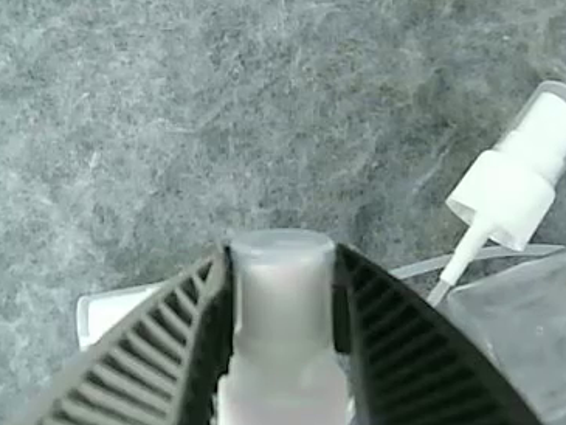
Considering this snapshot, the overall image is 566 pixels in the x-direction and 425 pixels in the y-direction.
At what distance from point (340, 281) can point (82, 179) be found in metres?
0.084

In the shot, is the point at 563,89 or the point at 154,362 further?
the point at 563,89

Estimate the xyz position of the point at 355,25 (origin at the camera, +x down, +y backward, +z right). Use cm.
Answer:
(-4.9, -18.1, 1.9)

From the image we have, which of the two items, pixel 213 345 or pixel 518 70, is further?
pixel 518 70

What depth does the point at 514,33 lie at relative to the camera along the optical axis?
0.581 feet

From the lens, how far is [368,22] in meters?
0.181

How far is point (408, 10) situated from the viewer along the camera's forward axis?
7.09 inches

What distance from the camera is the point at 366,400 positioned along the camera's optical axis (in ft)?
0.314

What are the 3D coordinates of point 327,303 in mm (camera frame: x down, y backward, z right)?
(17, -133, 9)

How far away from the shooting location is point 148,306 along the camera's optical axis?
117 millimetres

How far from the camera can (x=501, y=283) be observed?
173 mm

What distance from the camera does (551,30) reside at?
177 millimetres

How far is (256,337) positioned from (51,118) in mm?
90

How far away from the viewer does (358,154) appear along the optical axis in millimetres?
178

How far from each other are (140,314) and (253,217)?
67 millimetres

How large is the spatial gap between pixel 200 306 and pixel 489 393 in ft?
0.159

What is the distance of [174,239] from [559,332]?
0.099m

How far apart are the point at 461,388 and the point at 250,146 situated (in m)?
0.101

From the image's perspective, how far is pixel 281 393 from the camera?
0.131 metres

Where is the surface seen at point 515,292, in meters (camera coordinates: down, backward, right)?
(0.020, -0.173, 0.058)

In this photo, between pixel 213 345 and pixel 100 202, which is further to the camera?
pixel 100 202
